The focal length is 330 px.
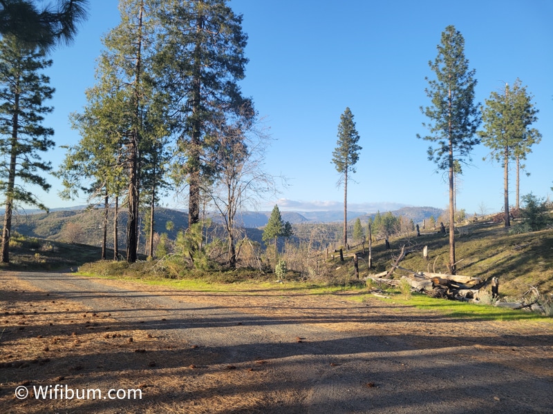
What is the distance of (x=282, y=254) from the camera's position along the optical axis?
61.7ft

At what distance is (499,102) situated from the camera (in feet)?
123

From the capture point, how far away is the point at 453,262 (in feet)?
86.0

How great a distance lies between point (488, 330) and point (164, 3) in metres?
19.5

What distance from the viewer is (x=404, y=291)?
34.5 ft

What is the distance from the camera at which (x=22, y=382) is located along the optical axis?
12.3ft

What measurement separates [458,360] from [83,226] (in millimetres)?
89000

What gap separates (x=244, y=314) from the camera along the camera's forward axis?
7.91 metres

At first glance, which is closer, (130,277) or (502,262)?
(130,277)

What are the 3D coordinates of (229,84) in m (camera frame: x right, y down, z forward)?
(-2.59, -6.80, 18.14)

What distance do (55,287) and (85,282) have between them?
1.74 meters

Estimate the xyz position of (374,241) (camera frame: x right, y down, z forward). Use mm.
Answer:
(16019, 5604, 53625)

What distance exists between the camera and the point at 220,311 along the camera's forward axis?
8.21 meters

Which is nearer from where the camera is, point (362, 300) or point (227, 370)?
point (227, 370)

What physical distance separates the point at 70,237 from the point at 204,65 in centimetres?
6264

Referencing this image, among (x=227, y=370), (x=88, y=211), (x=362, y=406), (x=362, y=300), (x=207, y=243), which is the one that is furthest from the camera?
(x=88, y=211)

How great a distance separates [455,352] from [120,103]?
59.2 feet

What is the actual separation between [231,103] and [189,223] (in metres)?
6.92

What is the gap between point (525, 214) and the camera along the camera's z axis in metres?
32.7

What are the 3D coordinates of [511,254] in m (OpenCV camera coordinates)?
(19.30, 3.88, 26.84)

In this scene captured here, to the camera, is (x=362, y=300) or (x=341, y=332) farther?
(x=362, y=300)

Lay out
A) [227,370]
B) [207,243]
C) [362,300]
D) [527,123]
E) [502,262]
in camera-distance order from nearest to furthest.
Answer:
[227,370]
[362,300]
[207,243]
[502,262]
[527,123]

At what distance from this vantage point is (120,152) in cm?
1894
